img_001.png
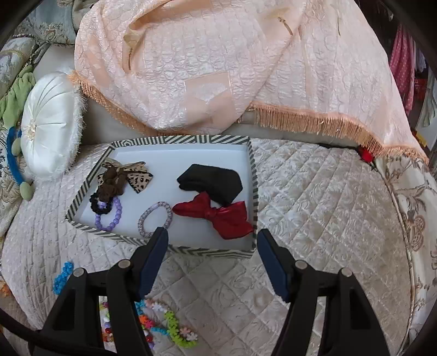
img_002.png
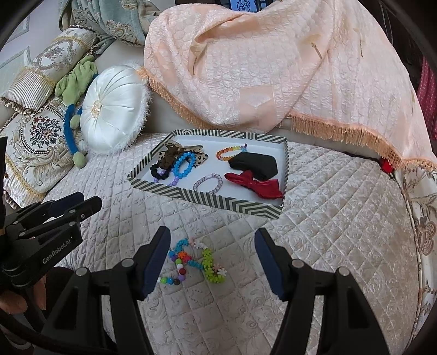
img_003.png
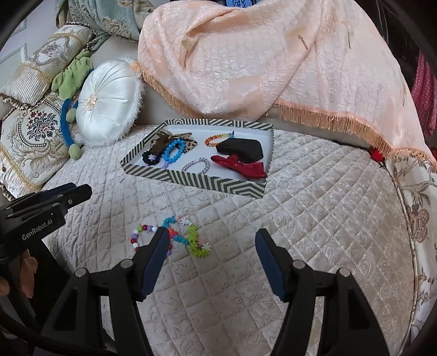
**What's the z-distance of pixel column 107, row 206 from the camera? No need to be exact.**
31 centimetres.

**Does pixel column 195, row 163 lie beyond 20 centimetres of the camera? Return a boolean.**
True

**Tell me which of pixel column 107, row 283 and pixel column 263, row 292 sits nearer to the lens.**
Pixel column 107, row 283.

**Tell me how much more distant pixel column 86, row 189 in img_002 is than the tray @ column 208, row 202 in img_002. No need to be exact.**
11 centimetres.

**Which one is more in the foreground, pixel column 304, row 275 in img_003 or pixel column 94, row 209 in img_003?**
Pixel column 304, row 275 in img_003.

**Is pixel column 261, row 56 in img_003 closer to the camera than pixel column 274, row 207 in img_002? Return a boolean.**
False

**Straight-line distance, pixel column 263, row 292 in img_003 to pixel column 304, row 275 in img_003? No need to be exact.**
14 centimetres.

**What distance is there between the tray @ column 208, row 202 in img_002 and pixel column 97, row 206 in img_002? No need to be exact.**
18 centimetres.

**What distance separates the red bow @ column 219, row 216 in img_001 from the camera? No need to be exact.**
22 centimetres.

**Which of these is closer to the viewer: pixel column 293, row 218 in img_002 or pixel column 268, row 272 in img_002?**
Pixel column 268, row 272 in img_002.

